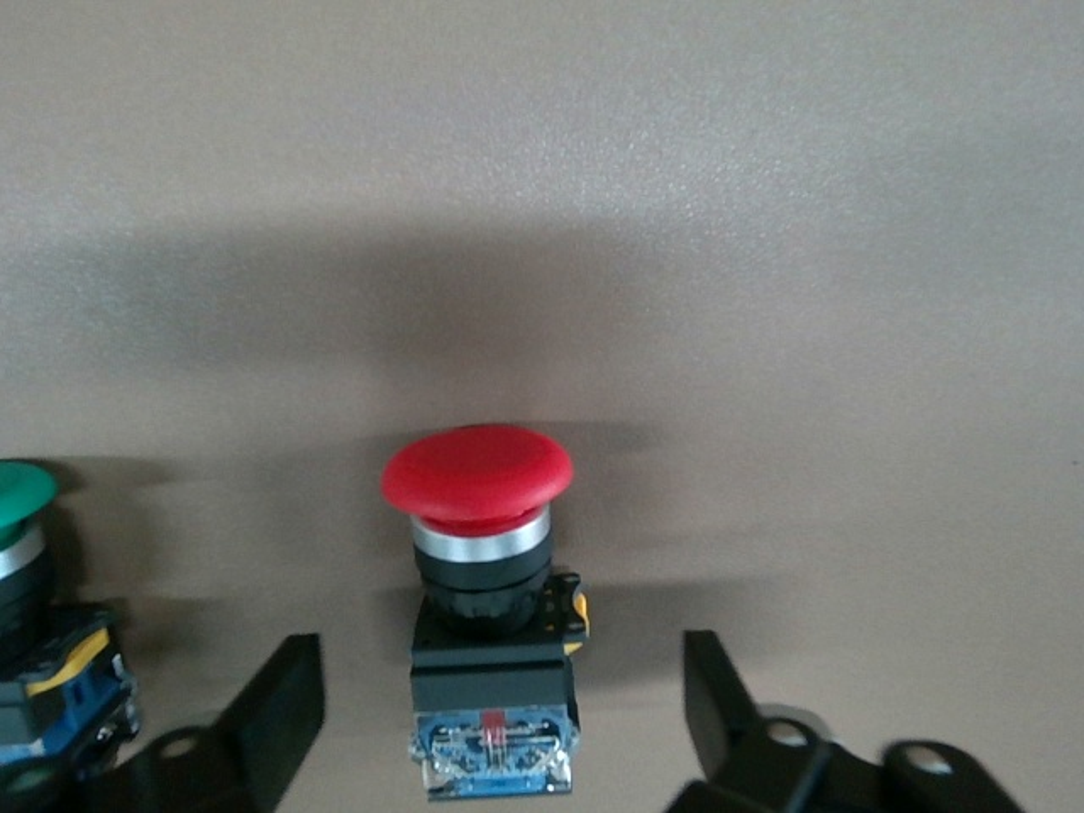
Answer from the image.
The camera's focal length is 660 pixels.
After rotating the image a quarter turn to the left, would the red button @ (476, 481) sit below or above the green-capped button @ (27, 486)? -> above
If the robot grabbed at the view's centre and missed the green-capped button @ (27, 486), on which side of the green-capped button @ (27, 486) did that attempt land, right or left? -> right
